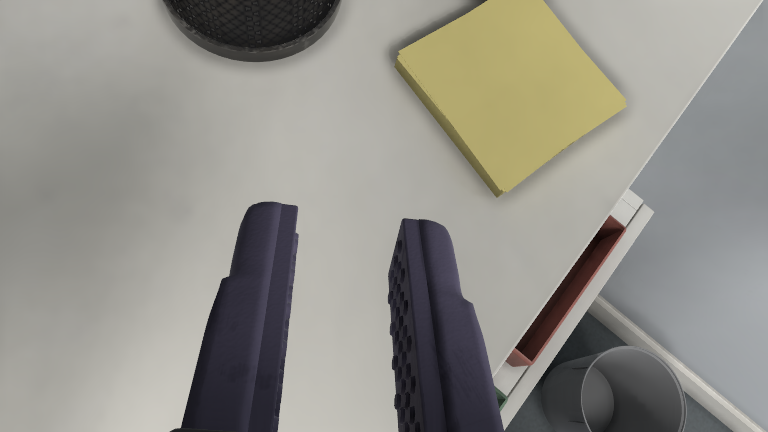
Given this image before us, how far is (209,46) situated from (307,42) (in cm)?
4.2

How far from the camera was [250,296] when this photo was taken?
10.0 centimetres

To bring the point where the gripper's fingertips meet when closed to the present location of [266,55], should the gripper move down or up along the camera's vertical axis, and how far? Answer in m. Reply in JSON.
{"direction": "up", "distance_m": 0.075}

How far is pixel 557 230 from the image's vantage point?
26.8 cm

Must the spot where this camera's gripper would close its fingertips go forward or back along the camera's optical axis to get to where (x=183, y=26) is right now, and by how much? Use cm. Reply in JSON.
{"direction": "forward", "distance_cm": 12.8}

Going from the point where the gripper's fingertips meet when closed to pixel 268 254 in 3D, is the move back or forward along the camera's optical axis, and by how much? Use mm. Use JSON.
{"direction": "back", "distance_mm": 21}

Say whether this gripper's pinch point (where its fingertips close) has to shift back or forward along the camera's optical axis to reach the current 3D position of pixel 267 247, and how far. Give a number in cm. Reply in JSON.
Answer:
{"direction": "back", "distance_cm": 2.0}

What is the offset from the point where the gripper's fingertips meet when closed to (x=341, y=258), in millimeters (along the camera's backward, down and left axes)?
(-120, 12, 9)

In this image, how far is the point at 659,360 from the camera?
1.337 meters

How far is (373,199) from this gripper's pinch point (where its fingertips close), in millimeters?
130

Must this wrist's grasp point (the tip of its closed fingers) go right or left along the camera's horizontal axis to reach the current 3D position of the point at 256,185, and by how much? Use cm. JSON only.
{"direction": "left", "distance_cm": 4.5}

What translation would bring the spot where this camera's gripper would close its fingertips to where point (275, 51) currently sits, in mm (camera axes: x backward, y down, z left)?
(-132, -76, 38)

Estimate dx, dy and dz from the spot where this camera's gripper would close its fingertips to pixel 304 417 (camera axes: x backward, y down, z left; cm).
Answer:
(-10.2, 7.1, 2.2)

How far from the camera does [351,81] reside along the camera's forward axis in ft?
0.895

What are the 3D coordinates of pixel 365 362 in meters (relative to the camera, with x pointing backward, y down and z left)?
(-0.241, 0.058, 0.007)

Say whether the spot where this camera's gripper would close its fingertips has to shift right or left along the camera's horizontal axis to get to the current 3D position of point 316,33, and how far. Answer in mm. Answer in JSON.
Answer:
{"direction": "left", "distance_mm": 21}

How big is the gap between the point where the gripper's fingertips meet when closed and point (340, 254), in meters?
0.122

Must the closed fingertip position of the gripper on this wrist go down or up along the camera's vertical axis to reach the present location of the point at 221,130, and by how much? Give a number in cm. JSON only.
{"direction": "up", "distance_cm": 4.1}

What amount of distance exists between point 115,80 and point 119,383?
0.124 meters
